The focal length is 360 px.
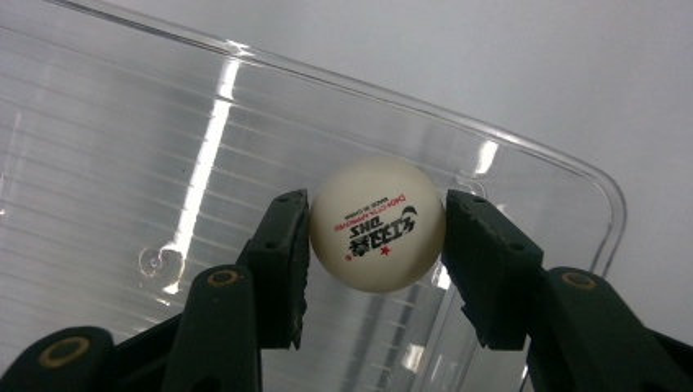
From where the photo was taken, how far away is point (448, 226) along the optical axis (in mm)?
90

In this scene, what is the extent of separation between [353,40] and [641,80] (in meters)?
0.128

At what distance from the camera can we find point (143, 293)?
162 mm

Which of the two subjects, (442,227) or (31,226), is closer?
(442,227)

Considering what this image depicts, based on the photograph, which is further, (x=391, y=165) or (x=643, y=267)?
(x=643, y=267)

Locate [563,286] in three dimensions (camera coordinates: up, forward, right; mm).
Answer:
(-17, 65, 40)

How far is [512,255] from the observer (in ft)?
0.219

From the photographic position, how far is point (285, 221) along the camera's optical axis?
80 mm

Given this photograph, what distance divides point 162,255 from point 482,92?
0.161m

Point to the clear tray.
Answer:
(123,164)

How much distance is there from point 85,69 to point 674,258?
277 millimetres

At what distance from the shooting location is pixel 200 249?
15.9cm

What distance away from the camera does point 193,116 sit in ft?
0.506

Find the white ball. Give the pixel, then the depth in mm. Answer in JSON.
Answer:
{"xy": [376, 222], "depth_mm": 76}

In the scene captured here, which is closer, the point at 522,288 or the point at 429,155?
the point at 522,288

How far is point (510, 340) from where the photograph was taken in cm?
7.3

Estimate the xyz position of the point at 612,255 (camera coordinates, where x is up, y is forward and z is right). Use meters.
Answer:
(-0.027, 0.162, 0.122)

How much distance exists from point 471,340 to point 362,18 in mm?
155

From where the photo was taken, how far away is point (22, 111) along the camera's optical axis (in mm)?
154
